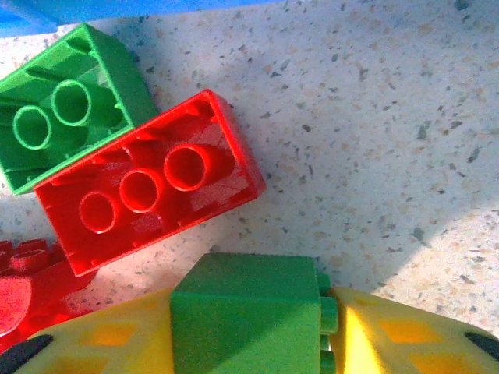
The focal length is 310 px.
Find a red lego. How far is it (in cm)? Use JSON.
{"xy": [184, 167], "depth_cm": 9.1}
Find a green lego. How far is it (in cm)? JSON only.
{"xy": [252, 315], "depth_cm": 7.6}
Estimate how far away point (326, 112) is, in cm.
9.6
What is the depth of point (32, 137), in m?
0.095
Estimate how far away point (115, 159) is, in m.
0.094
